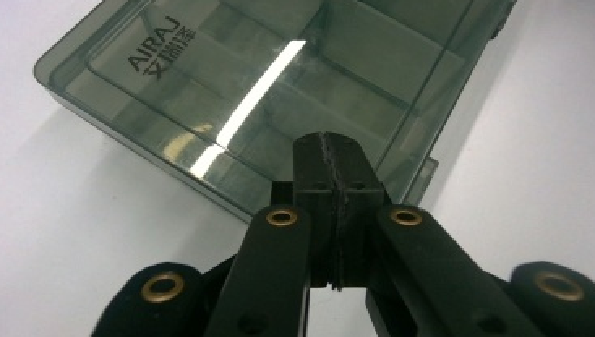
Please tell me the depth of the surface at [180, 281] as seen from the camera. Roughly 6.2 centimeters
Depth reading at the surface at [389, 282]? Roughly 7.3 centimeters
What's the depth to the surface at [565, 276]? Roughly 6.1 centimeters
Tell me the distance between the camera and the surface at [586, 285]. Roughly 5.9 centimeters
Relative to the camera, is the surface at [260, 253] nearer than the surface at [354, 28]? Yes
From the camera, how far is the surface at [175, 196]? Roughly 15.8 centimeters
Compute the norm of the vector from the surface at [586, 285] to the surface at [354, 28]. Roughly 13.5 centimeters
